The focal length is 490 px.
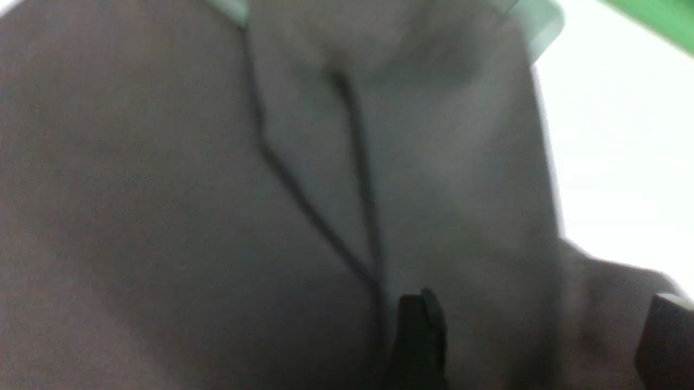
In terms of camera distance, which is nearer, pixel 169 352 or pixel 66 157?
pixel 169 352

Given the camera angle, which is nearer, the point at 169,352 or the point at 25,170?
the point at 169,352

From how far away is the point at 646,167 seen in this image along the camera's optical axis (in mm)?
164

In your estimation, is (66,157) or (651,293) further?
(66,157)

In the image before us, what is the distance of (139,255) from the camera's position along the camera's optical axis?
16.3cm

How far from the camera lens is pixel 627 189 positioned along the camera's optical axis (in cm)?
16.2

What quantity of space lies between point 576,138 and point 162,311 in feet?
0.49

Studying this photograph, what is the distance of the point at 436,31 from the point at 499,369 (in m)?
0.12

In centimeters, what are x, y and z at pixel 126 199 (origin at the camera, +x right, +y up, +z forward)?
(-7.9, 0.2, 17.0)

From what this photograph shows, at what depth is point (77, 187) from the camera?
0.567 feet

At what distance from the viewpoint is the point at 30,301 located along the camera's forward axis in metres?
0.16

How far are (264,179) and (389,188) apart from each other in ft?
0.14

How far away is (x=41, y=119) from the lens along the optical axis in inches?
7.26

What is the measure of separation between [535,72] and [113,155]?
6.11 inches

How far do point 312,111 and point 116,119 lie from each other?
0.239ft

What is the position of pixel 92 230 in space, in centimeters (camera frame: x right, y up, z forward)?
(-8.9, -0.9, 16.7)

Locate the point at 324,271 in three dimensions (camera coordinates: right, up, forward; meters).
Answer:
(-0.010, -0.022, 0.157)

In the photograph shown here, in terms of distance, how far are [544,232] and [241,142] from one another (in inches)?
4.21

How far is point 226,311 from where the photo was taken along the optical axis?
155 millimetres

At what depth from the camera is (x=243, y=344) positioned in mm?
151

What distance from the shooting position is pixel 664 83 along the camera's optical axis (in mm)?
175
